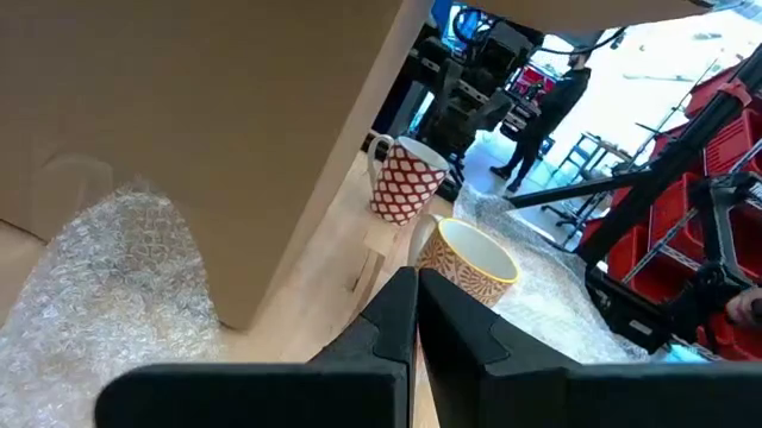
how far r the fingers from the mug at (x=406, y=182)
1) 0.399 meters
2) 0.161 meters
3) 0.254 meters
1) 0.399 meters
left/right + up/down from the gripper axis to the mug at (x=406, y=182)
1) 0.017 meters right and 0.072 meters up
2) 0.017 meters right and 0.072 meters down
2) 0.017 meters right and 0.072 meters down
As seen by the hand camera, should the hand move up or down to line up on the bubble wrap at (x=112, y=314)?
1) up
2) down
2) down
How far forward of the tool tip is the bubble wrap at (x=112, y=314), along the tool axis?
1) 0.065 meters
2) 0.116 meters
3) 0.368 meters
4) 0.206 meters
1) 0.065 meters
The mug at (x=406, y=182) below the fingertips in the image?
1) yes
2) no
2) no
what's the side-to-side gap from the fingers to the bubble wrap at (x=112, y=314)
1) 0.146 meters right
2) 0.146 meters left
2) 0.146 meters left
